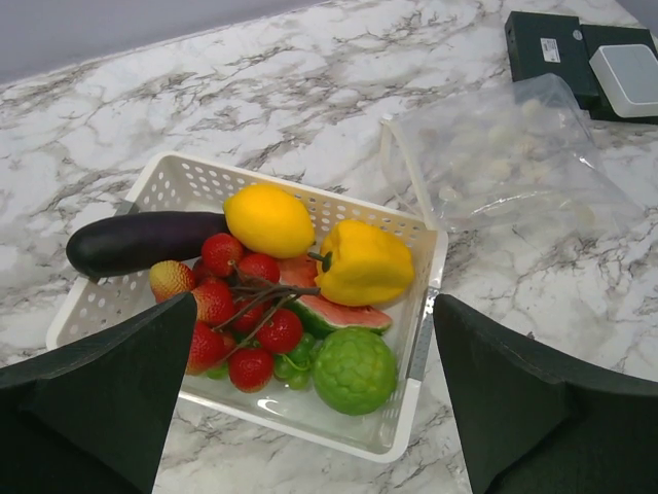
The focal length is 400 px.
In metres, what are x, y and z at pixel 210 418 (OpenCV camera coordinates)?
(-0.114, 0.155, 0.374)

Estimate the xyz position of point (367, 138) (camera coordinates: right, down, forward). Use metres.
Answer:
(0.045, -0.145, 0.514)

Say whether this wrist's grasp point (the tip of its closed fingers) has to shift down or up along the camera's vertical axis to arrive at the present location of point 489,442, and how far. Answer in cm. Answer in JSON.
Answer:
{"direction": "down", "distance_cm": 2.8}

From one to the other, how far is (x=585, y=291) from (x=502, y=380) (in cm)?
41.9

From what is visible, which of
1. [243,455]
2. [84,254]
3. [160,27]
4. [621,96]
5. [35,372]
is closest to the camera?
[35,372]

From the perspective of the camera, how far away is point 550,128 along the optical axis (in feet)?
1.74

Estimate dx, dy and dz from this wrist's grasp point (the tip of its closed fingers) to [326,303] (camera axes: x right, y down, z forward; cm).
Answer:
(0.1, 3.0, 23.6)

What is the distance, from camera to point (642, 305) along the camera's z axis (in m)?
0.43

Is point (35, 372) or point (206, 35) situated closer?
point (35, 372)

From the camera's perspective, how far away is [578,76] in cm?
53.7

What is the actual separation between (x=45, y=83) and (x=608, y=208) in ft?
2.44

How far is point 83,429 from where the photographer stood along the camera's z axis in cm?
8.2

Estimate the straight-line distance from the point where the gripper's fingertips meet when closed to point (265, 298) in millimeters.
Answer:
176

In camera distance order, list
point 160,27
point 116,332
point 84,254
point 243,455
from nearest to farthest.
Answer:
point 116,332 → point 84,254 → point 243,455 → point 160,27

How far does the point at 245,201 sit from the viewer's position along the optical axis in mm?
362

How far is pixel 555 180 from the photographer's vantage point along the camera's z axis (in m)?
0.49

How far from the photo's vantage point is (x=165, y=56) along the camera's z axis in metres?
0.57

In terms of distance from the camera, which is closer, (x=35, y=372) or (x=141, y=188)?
(x=35, y=372)

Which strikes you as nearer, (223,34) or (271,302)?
(271,302)

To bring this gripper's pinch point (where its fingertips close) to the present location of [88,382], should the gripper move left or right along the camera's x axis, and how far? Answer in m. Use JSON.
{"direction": "left", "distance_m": 0.044}

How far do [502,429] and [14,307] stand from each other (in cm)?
48.7

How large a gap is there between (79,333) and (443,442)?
338 millimetres

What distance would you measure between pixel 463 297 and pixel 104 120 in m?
0.49

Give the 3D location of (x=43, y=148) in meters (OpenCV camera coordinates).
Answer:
(-0.359, -0.128, 0.495)

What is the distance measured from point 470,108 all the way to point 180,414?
0.50m

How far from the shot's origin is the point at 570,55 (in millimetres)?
554

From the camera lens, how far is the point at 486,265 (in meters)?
0.45
